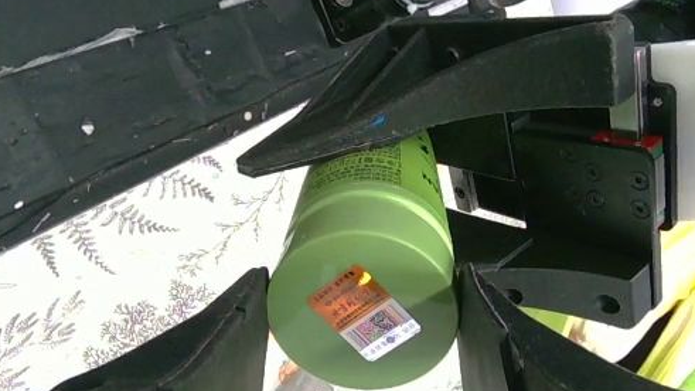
> Jaw opening for the green pill bottle?
A) 4.6 cm B) 2.7 cm
A
> What's the range from the camera to the green pill bottle?
A) 6.9 cm B) 9.7 cm C) 19.2 cm D) 13.6 cm
D
> how long the green pill bottle is?
A) 6.7 cm B) 12.3 cm
A
